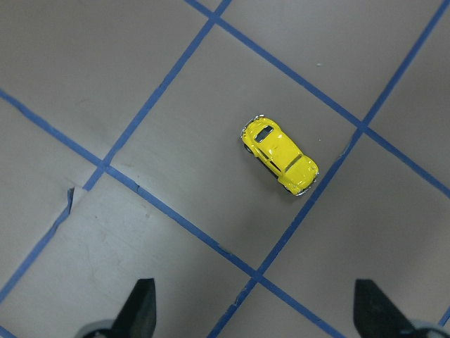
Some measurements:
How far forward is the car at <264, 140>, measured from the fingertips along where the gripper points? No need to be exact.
About 25 centimetres
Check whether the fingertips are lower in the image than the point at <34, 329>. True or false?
False
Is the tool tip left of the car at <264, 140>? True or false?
True
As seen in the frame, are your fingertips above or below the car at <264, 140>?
Below
